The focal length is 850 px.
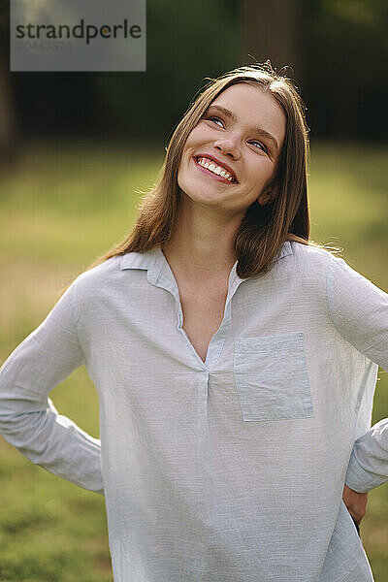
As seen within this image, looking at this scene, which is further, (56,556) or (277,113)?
(56,556)

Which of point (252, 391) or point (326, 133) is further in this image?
point (326, 133)

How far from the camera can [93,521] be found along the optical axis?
395 centimetres

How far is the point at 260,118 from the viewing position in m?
2.10

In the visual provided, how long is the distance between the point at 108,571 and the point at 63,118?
59.2 ft

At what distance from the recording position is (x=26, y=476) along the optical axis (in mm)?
4527

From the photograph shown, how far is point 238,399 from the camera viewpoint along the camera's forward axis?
207cm

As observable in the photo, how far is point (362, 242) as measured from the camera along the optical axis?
10508 mm

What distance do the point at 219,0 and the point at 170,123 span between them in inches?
125

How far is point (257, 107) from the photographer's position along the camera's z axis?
2.10 meters

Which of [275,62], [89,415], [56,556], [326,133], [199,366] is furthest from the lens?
[326,133]

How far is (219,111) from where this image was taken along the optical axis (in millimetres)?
2123

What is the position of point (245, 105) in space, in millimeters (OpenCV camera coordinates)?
(128, -458, 2098)

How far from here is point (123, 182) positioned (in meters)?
16.4

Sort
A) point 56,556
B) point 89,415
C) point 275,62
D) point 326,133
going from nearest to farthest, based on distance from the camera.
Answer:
point 56,556
point 89,415
point 275,62
point 326,133

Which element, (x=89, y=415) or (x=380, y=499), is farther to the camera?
(x=89, y=415)

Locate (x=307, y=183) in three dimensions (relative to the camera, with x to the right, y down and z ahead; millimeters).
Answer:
(303, -287, 2283)

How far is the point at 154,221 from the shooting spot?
2.24 m

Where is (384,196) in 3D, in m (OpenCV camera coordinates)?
(3.12, -1.55, 13.95)

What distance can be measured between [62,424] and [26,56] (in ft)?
54.4

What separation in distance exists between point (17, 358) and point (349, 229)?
9586mm

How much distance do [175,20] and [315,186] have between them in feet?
24.3

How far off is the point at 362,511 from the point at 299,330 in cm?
55
